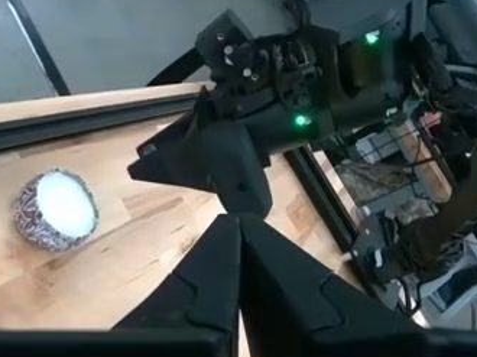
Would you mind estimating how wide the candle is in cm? 6.3
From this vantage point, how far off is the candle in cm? 35.5
